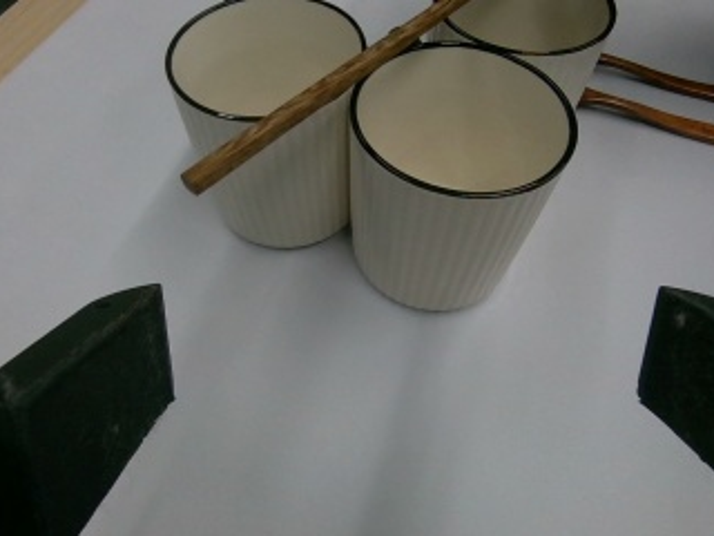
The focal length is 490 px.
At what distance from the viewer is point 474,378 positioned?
23.2 cm

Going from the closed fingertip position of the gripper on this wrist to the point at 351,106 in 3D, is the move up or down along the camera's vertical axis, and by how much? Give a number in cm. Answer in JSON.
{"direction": "up", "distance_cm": 7.1}

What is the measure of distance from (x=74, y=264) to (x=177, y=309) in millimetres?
67

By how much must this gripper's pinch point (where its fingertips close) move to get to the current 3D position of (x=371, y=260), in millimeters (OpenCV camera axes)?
(-4, -11, 121)

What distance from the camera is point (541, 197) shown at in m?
0.18

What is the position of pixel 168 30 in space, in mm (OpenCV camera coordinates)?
(-148, -186, 378)

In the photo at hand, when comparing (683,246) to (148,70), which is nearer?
(683,246)

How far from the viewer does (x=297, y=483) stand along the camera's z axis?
0.21 metres

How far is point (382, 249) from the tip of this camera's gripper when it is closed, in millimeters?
103

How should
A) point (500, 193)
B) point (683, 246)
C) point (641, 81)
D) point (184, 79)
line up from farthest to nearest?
point (641, 81), point (683, 246), point (184, 79), point (500, 193)

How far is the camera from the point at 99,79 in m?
0.35

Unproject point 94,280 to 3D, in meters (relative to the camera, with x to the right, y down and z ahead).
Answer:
(-0.140, 0.007, 0.259)

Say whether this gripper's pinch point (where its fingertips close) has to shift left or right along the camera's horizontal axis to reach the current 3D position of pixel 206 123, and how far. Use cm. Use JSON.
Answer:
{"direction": "left", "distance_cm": 7.1}

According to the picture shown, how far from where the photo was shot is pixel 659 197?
292mm

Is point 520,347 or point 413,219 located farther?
point 520,347

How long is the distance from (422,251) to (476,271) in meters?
0.03

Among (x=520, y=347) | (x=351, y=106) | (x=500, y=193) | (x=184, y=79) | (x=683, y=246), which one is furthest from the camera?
(x=683, y=246)

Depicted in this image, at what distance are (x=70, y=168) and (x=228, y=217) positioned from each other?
12.4cm

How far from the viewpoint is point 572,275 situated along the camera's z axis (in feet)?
0.86

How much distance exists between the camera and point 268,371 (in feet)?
0.76

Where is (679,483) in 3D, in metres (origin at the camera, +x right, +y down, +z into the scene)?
(0.140, 0.094, 0.207)

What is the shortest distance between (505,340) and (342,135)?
0.13 meters

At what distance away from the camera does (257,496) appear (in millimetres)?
204

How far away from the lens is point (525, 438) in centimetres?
21.7

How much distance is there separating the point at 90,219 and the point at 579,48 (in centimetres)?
27.0

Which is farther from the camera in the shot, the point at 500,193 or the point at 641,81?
the point at 641,81
